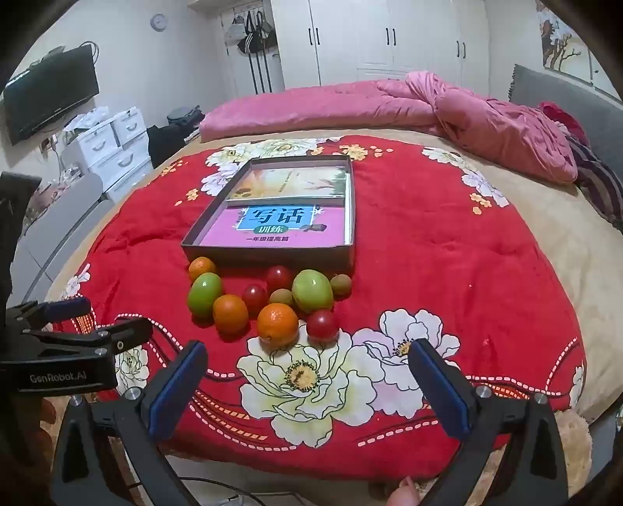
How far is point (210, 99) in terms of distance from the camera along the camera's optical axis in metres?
2.278

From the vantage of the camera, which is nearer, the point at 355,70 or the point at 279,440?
the point at 279,440

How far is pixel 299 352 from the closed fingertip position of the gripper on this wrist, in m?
0.096

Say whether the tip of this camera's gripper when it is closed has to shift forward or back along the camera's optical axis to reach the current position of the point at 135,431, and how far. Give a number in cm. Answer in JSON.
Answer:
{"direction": "back", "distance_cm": 8.5}

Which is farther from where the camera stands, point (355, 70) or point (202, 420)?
point (355, 70)

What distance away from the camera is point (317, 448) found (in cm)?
16.3

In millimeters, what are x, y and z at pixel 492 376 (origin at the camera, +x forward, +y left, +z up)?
(164, -177, -101)

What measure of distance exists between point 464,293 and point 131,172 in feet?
5.736

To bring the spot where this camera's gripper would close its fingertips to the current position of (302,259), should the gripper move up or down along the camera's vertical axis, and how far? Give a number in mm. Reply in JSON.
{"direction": "up", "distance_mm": 51}

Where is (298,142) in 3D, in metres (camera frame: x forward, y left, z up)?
(0.592, 0.030, 0.361)

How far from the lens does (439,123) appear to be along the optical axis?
2.120 ft

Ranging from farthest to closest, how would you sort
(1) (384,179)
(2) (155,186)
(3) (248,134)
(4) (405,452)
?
(3) (248,134) > (2) (155,186) > (1) (384,179) > (4) (405,452)

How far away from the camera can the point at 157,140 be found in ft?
4.182

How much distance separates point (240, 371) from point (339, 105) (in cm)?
86.5

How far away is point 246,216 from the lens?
37.2cm

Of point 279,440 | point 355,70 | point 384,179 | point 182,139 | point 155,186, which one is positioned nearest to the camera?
point 279,440

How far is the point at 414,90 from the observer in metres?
0.741

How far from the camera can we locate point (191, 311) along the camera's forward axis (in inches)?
9.63

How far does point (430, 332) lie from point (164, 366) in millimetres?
278

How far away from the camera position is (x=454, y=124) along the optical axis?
52.5cm

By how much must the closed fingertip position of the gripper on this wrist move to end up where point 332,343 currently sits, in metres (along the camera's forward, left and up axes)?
(0.088, -0.021, -0.030)

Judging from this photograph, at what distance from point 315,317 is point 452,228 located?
24.7cm

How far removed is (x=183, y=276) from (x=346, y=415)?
263 mm

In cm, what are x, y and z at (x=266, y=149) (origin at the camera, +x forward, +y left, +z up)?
(57.8, 11.6, 33.2)

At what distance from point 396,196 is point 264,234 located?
22.6 centimetres

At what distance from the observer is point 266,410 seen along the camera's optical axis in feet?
0.611

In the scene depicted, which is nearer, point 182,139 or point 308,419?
point 308,419
